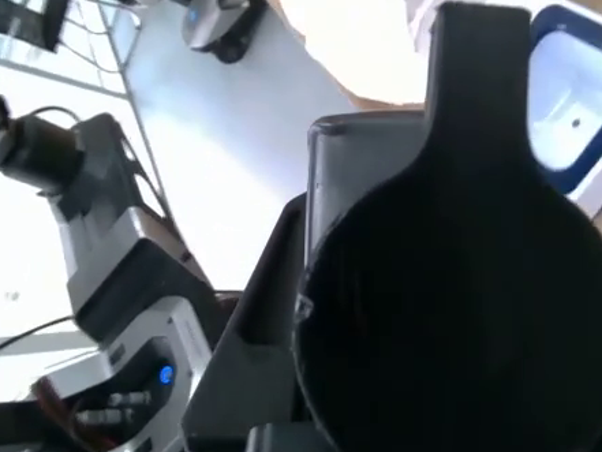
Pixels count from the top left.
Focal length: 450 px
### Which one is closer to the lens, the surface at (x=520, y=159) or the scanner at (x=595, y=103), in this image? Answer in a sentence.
Of the surface at (x=520, y=159) and the scanner at (x=595, y=103), the camera is closer to the surface at (x=520, y=159).

